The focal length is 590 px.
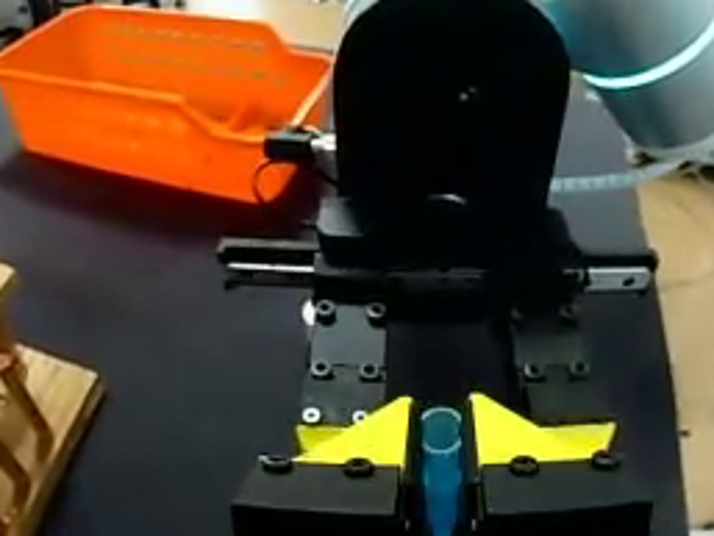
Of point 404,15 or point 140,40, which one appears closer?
point 404,15

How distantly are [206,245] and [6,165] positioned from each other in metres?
0.23

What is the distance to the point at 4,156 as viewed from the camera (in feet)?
1.54

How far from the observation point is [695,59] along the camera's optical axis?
0.863 ft

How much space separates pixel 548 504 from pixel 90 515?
0.26 metres

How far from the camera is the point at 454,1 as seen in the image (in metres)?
0.14

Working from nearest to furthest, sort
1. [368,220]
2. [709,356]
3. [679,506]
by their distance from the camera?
[368,220], [679,506], [709,356]

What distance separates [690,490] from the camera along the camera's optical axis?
1045 mm

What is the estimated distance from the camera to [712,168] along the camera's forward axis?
189.6cm

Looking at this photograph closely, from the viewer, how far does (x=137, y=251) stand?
0.40 meters

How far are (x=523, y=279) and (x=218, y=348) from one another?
8.60 inches

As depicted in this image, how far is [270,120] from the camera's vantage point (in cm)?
52.2

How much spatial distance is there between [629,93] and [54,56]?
506 millimetres

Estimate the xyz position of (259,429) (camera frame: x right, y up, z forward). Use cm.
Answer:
(-5.3, -8.7, 30.6)

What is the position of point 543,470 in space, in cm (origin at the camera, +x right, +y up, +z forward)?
(2.7, -3.2, 8.3)

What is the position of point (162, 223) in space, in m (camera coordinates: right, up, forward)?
(-0.144, 0.029, 0.418)

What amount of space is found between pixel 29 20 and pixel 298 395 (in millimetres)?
2976

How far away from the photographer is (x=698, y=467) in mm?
1081

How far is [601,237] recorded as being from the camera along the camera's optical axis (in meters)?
0.43

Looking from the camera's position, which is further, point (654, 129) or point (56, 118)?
point (56, 118)

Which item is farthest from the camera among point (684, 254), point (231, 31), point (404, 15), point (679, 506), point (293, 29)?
point (293, 29)

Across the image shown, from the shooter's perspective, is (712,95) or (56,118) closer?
(712,95)

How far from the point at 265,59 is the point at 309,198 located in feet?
0.47
